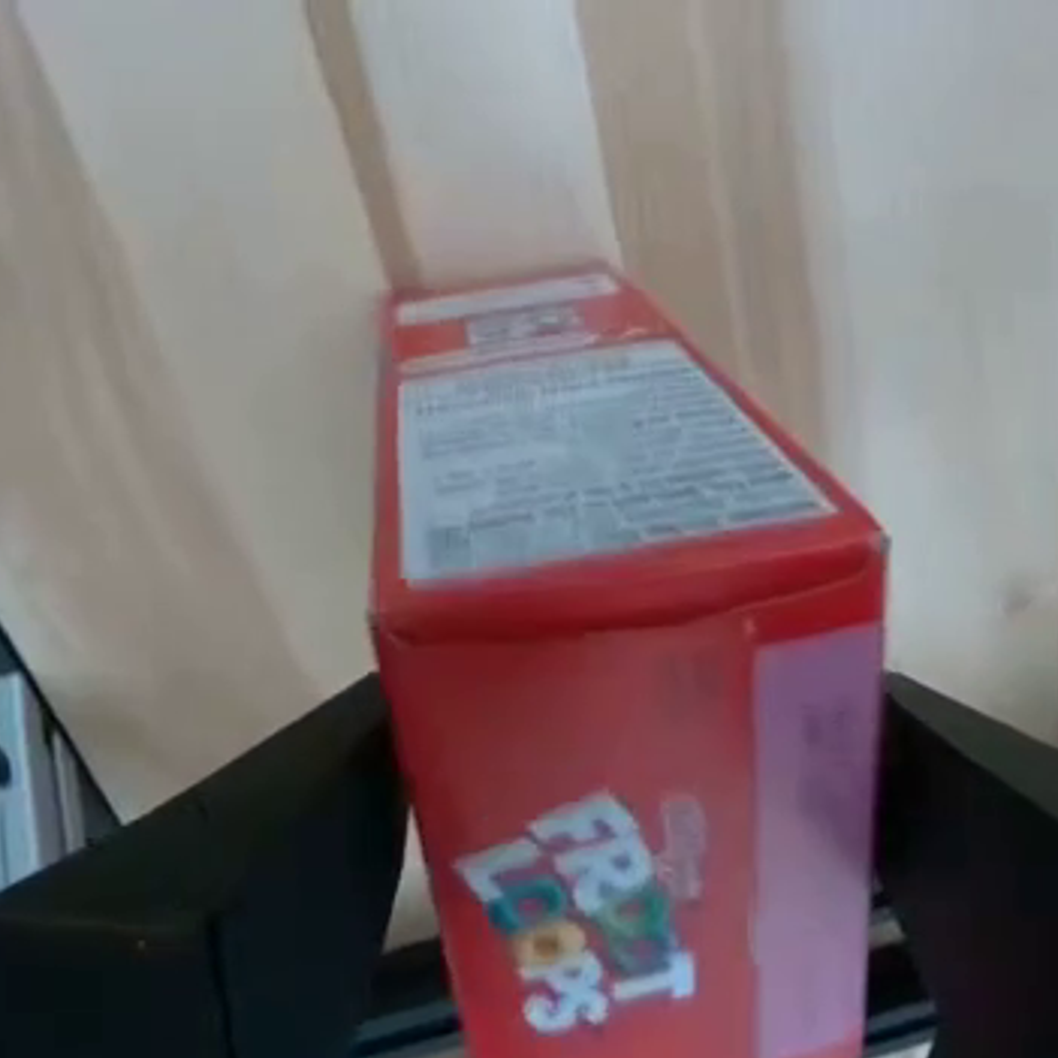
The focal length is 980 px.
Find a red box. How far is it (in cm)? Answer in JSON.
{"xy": [613, 694], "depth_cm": 7.9}
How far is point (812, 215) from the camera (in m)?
0.184
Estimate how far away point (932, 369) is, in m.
0.203
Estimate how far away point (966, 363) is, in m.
0.203
